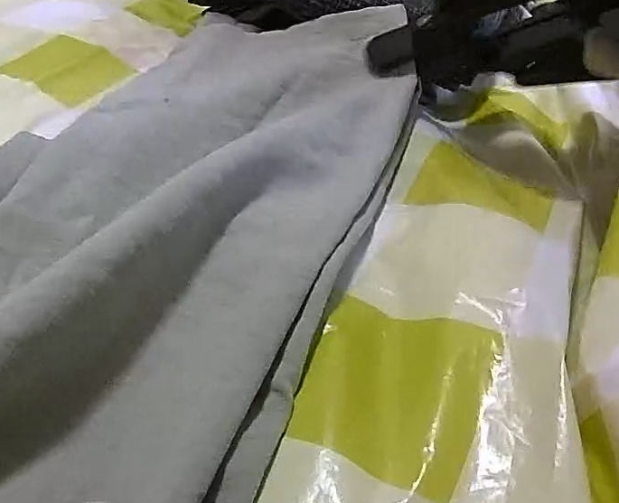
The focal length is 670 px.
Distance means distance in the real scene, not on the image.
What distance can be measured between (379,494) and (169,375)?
6.2 centimetres

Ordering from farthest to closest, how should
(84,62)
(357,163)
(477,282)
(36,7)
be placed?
(36,7)
(84,62)
(357,163)
(477,282)

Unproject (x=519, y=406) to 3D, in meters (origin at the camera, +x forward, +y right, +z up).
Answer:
(0.175, 0.059, -0.040)

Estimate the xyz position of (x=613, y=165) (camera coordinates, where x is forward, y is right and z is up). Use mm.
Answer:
(287, 141, 44)

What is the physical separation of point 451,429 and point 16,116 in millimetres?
228

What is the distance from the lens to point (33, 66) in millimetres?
317

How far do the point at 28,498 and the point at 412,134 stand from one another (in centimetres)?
21.1

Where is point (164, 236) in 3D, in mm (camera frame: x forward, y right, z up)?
(195, -42, 5)

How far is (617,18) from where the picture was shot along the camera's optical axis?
0.225 meters

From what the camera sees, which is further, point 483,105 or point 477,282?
point 483,105

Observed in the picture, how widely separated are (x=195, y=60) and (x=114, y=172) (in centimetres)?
9.5

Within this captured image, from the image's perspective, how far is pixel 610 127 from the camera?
318mm

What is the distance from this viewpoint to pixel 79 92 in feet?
1.006

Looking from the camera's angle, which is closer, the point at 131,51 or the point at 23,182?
the point at 23,182

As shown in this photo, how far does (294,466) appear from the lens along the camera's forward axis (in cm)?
16.0

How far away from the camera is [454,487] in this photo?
0.161m

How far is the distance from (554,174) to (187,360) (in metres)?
0.190

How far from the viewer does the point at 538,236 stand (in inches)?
8.94

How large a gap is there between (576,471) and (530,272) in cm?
6.9

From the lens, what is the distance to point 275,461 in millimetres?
160

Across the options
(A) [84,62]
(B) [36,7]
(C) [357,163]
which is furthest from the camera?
(B) [36,7]

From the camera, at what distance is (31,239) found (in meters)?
0.206

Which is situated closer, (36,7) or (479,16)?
(479,16)
